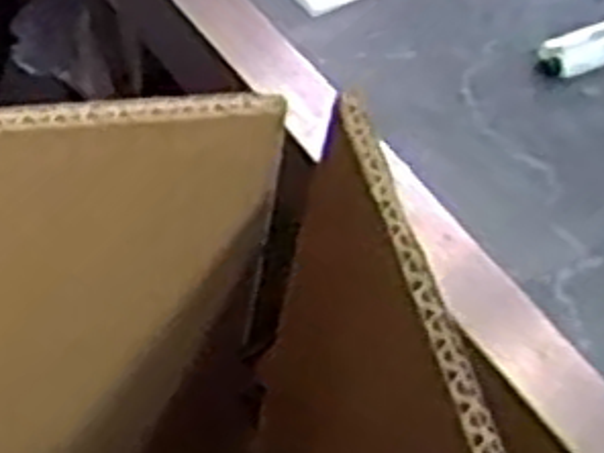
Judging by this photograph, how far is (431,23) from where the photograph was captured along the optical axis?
47.0 cm

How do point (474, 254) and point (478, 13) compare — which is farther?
point (478, 13)

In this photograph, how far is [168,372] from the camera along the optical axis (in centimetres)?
42.2

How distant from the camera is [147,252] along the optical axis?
0.374m

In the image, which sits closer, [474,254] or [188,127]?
[188,127]

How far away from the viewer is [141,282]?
1.269 feet

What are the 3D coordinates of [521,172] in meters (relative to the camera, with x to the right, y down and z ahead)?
(0.074, -0.018, 0.428)

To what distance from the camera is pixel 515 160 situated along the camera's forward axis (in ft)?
1.394

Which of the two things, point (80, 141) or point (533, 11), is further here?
point (533, 11)

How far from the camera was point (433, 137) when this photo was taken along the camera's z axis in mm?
445

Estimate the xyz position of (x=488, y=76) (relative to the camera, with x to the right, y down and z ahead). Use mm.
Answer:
(65, -52, 438)

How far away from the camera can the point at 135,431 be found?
1.450 ft

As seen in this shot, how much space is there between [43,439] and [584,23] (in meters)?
0.248

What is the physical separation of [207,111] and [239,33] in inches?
5.30

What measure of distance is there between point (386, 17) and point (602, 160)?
0.322 feet

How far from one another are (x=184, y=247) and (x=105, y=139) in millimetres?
70

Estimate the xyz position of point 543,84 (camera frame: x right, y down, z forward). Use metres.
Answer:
(0.085, -0.050, 0.446)

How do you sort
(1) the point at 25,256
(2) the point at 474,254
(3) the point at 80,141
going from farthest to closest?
(2) the point at 474,254 → (1) the point at 25,256 → (3) the point at 80,141

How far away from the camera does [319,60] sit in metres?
0.445

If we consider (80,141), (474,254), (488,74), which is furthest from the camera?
(488,74)

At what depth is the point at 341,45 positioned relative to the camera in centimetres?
45.4

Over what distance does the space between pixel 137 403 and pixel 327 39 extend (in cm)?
14.6

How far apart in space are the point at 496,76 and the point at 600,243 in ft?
0.225
